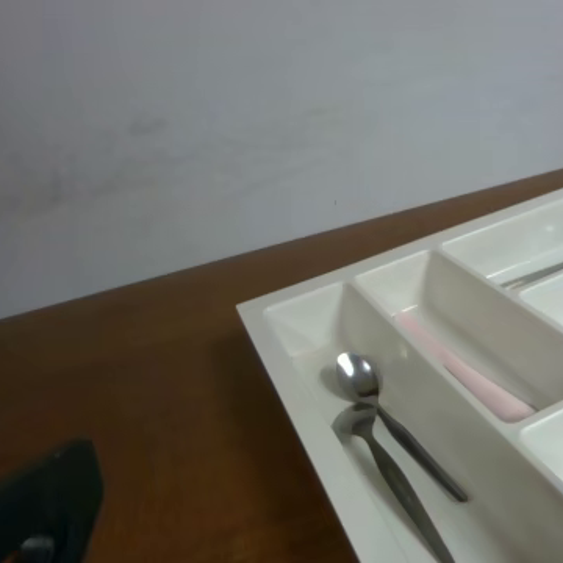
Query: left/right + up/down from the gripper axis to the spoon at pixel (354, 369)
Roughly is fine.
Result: right: 1 centimetre and down: 14 centimetres
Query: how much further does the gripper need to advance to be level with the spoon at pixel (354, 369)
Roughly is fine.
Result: about 23 centimetres
